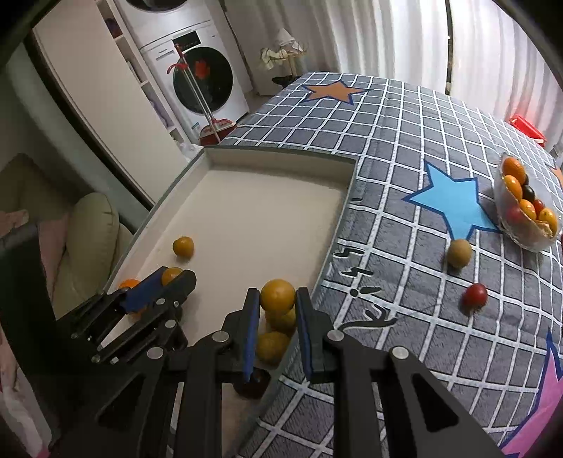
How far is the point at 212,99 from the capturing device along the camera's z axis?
1.172 meters

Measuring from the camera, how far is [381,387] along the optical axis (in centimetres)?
6.1

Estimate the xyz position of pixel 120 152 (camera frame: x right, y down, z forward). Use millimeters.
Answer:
(-612, -346, 640)

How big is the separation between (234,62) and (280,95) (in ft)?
5.166

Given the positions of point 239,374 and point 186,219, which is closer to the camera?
point 239,374

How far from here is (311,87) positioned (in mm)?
391

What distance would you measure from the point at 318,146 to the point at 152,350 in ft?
0.936

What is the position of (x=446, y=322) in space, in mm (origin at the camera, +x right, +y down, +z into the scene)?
(139, 67, 127)

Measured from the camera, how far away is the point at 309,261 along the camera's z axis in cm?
18.6

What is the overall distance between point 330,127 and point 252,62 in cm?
181.1

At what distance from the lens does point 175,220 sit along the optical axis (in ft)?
0.842

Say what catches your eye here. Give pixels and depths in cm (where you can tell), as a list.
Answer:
- grey checked cloth [404,140]: 24.2 cm
- kiwi [459,253]: 13.5 cm
- glass bowl [528,240]
- small red fruit [475,295]

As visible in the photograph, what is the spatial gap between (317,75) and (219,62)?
3.572ft

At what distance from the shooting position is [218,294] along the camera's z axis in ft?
0.620

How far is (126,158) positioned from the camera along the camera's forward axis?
0.674 metres

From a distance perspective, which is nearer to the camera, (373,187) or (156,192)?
(373,187)

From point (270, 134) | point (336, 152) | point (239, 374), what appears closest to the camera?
point (239, 374)

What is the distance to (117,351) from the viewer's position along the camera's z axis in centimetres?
8.3
